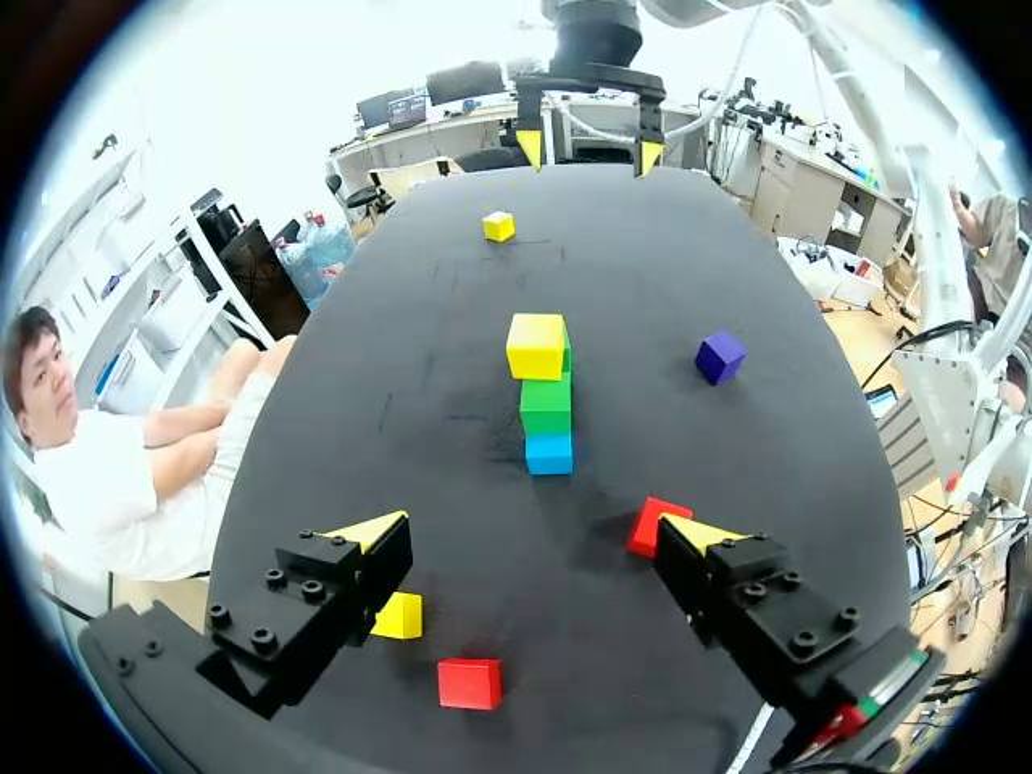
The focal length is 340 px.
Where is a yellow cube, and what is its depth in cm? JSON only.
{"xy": [536, 337], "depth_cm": 19.4}
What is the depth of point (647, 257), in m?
0.384
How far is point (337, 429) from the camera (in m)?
0.280
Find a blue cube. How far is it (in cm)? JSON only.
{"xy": [550, 452], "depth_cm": 21.7}
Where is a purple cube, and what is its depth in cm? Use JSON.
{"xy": [718, 358], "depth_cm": 24.8}
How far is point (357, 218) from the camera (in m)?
2.232
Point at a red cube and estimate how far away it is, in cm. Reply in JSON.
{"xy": [468, 681], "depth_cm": 13.7}
